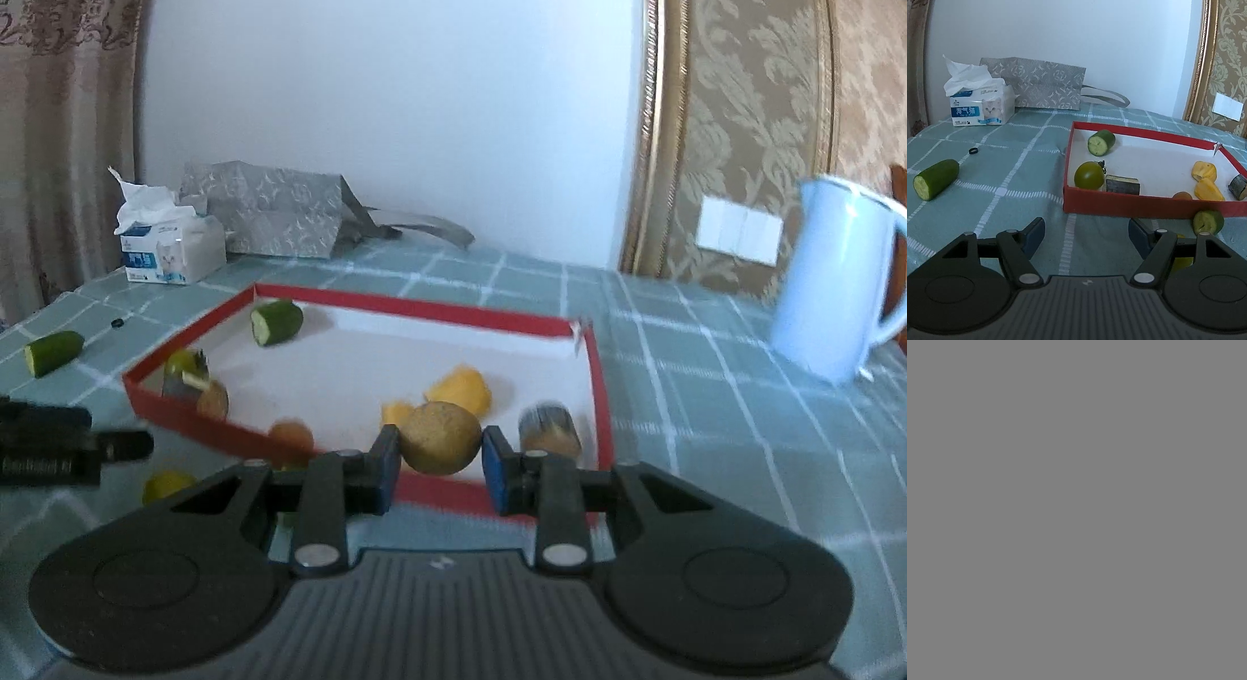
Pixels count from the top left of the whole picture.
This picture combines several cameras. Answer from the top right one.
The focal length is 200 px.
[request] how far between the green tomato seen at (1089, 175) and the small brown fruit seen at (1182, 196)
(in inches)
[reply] About 4.3 inches apart.
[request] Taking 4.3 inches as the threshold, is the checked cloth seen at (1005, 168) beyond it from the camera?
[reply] Yes.
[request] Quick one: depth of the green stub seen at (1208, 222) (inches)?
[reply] 6.7 inches.
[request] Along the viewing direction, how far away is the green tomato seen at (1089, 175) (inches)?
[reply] That's 8.2 inches.
